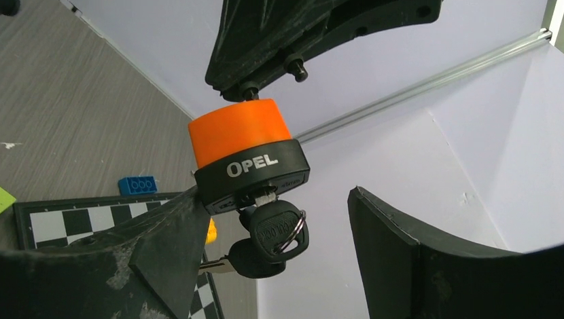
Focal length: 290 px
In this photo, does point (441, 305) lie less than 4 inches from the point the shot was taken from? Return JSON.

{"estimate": true}

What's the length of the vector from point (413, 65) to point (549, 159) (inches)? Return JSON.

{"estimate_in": 15.5}

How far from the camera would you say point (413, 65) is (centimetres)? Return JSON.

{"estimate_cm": 82.8}

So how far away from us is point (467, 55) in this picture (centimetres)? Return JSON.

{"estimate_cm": 82.0}

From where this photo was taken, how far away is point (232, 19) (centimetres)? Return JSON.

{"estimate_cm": 15.2}

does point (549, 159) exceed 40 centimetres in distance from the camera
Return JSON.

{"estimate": true}

